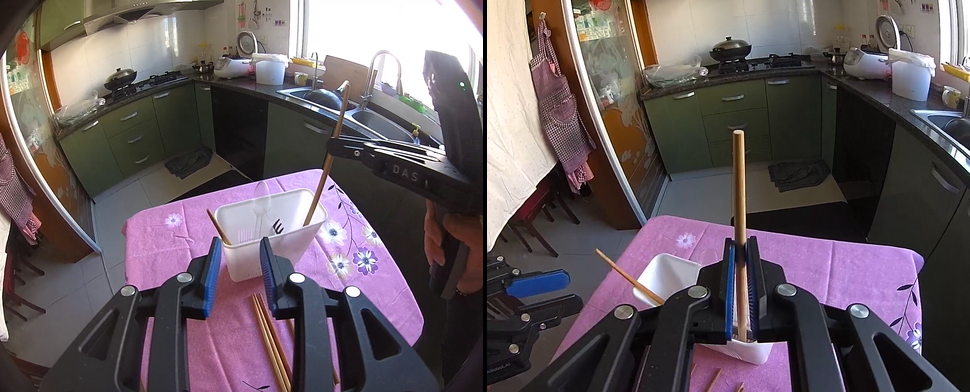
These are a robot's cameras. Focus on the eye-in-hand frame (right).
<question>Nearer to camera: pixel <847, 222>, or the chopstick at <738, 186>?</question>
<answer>chopstick at <738, 186></answer>
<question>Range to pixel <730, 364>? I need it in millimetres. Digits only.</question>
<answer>272</answer>
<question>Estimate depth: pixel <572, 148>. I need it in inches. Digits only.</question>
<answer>41.7</answer>
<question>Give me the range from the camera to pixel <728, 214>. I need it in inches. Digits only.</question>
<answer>62.0</answer>
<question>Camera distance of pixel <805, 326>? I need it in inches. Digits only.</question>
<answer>2.4</answer>
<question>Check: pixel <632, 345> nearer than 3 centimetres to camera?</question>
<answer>No</answer>
